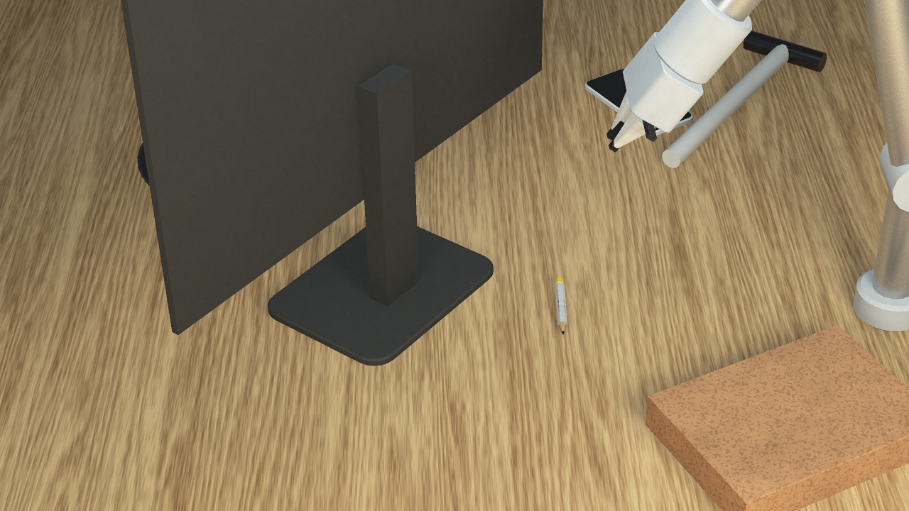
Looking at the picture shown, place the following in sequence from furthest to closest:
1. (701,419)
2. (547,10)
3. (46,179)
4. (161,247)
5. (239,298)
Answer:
(547,10) > (46,179) > (239,298) > (701,419) > (161,247)

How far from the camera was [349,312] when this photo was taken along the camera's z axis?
5.806 feet

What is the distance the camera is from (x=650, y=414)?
5.313 feet

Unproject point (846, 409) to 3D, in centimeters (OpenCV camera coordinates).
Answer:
(38.2, 15.0, 159.1)

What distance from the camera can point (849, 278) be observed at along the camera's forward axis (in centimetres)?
182.1

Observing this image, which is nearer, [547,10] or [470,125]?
[470,125]

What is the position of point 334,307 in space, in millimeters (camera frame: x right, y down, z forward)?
(-131, 57, 1777)

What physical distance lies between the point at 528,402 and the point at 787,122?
62.6cm

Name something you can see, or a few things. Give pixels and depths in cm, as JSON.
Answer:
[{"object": "monitor", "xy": [314, 145], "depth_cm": 160.7}, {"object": "hammer", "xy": [743, 89], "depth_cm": 209.8}]

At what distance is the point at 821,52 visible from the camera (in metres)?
2.164

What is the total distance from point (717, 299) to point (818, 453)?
11.45 inches

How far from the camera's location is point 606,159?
2.017 metres

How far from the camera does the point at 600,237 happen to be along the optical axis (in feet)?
6.197

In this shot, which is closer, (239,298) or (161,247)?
(161,247)

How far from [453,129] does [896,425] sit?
57.2 cm

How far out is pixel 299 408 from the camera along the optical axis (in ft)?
5.458

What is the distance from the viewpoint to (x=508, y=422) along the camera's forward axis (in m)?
1.642

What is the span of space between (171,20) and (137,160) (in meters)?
0.596
